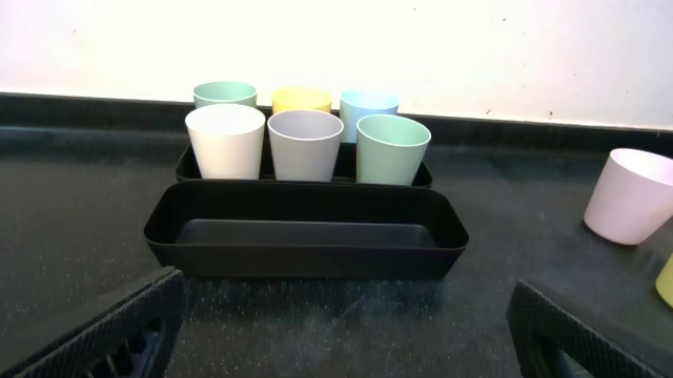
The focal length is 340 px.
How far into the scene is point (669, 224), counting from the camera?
Point (669, 224) is at a depth of 39.5 cm.
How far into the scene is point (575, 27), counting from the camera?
Point (575, 27) is at a depth of 43.3 cm.
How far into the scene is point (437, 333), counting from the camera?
Point (437, 333) is at a depth of 25.0 cm.
